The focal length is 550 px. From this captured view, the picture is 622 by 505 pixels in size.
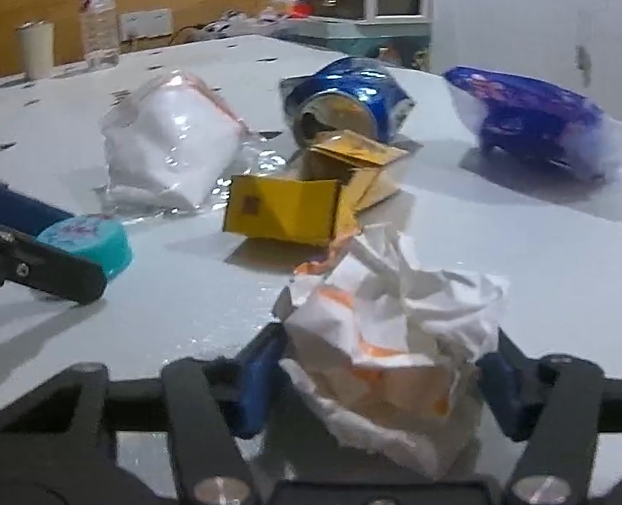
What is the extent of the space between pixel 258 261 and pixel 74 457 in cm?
17.8

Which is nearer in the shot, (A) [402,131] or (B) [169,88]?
(B) [169,88]

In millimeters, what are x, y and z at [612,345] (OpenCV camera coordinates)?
(100, 33, 162)

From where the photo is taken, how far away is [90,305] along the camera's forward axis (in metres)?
0.218

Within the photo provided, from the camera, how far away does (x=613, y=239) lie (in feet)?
0.750

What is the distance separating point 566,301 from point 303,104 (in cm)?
19.8

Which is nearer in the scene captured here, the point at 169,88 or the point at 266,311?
the point at 266,311

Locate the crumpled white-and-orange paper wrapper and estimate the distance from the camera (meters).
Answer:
(397, 351), 0.117 meters

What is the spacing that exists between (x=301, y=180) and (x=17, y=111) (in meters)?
0.575

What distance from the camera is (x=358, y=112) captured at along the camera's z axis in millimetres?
317

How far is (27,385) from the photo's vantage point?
0.171m

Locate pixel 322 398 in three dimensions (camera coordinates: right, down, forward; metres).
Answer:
(0.002, 0.032, 0.117)

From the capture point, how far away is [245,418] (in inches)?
3.90

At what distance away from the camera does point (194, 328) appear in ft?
0.654

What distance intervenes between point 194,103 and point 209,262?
14.0 cm

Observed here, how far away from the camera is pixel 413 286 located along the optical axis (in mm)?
125

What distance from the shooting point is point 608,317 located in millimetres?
177

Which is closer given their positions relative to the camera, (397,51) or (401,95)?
(401,95)
